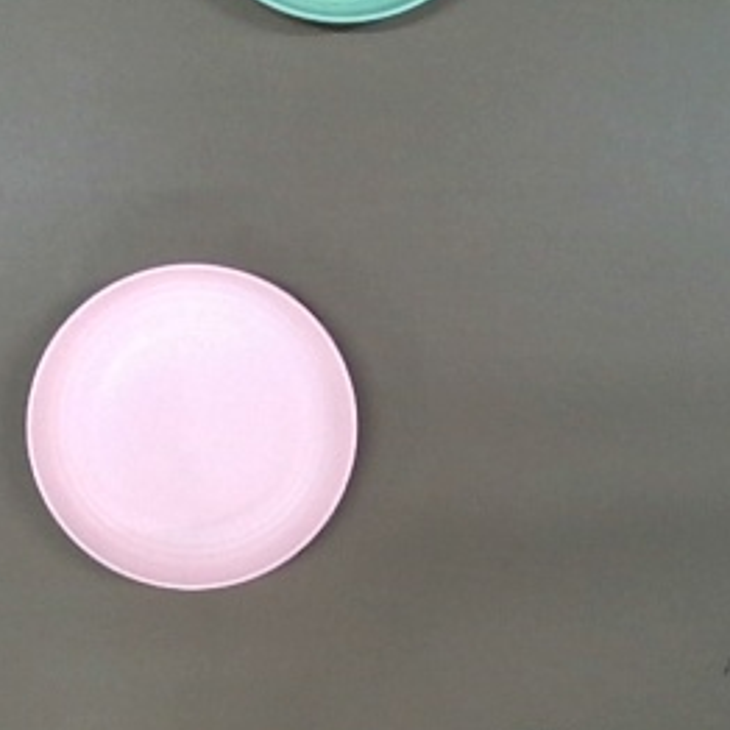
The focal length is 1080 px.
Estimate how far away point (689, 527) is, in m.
0.69
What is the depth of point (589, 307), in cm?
67.3
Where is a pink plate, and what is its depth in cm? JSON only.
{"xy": [193, 402], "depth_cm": 67.1}
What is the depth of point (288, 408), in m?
0.67
